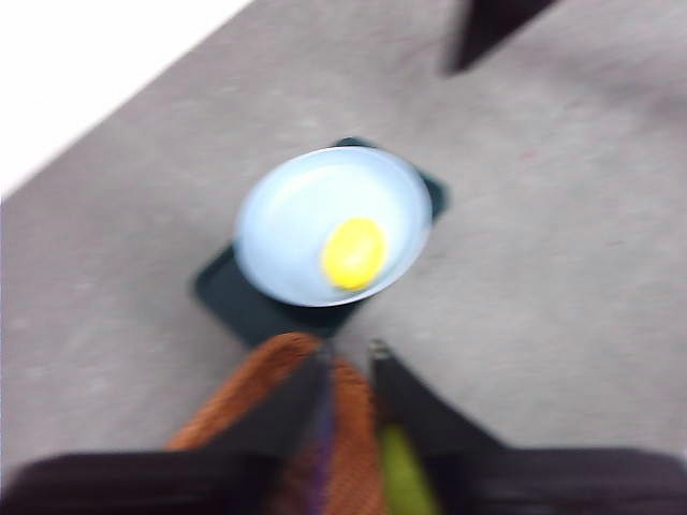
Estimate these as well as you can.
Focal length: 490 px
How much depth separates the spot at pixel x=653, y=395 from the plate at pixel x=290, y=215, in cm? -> 14.6 cm
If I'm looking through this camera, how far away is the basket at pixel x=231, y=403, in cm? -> 39.7 cm
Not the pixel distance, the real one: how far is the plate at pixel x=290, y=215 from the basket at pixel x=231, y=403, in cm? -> 22.1 cm
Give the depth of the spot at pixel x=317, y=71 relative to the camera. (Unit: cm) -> 67.9 cm
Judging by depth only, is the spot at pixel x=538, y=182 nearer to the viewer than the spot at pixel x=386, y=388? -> No
